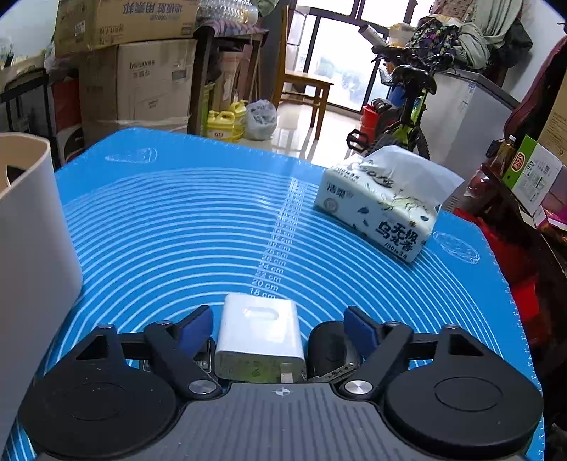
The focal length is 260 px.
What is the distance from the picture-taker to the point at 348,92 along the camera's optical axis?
2.447m

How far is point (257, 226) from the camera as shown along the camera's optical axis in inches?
10.33

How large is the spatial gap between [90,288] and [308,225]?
21.9 centimetres

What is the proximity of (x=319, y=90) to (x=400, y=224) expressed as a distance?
1926 mm

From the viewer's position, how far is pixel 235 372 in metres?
0.122

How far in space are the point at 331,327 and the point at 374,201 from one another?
0.144m

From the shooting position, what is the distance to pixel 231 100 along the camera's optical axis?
53.51 inches

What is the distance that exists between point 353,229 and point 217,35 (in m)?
0.977

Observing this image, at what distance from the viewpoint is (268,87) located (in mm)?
1766

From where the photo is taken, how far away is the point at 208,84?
3.365ft

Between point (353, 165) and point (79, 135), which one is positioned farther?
point (79, 135)

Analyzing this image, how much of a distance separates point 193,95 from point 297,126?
1.101 metres

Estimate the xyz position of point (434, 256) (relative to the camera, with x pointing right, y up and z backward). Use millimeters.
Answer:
(185, -8, -286)

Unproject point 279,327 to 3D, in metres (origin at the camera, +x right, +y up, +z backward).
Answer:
(-0.001, -0.040, -0.134)

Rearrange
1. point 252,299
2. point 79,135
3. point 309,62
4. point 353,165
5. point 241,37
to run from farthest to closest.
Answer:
point 309,62, point 241,37, point 79,135, point 353,165, point 252,299

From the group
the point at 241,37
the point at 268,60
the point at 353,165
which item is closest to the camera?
the point at 353,165

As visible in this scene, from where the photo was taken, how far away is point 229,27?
81.3 cm

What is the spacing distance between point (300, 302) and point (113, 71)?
0.828 meters

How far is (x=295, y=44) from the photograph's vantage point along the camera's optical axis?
184.9 cm

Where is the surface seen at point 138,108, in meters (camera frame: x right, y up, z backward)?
(-0.472, 0.466, -0.689)

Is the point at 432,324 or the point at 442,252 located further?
the point at 442,252

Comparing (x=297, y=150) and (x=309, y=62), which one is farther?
(x=309, y=62)

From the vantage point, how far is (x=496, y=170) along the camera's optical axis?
75.8cm
